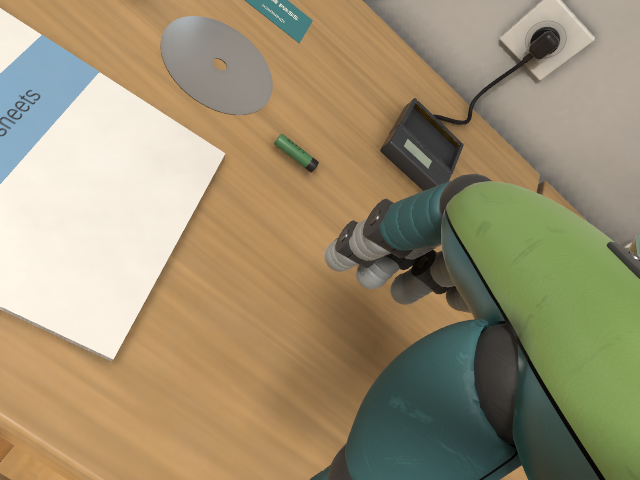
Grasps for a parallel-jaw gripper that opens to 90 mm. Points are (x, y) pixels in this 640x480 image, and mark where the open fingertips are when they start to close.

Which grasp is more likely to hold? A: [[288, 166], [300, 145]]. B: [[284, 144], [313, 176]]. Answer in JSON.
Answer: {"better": "A", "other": "finger_hits_object"}

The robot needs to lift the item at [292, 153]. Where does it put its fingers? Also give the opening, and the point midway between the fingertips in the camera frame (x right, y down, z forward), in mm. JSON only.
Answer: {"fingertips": [[285, 176], [302, 136]], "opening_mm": 61, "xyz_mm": [-26, -85, 528]}

